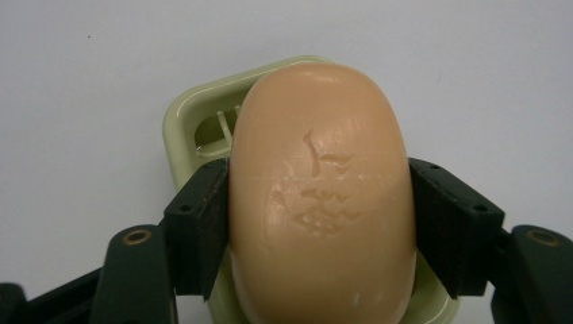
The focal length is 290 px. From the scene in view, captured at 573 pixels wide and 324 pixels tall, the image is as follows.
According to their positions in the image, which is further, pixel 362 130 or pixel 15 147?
pixel 15 147

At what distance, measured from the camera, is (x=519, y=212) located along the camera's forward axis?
5.50 inches

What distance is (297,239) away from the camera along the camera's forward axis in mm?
72

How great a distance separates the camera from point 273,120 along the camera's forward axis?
81mm

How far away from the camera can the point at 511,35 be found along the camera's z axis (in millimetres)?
184

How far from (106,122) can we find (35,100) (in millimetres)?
43

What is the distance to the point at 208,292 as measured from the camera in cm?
7.3

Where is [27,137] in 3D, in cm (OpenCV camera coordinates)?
(-13.3, -1.3, 15.0)

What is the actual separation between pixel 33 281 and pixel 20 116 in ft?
0.288

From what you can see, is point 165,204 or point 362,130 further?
point 165,204

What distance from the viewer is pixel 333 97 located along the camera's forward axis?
0.273ft

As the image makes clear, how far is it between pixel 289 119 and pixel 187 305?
0.302 feet

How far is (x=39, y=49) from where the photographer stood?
17.2 cm

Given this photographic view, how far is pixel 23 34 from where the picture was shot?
176 mm

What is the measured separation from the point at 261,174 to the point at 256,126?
0.015 meters

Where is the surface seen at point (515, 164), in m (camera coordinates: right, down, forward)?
(0.119, 0.001, 0.149)

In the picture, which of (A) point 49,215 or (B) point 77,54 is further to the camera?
(B) point 77,54
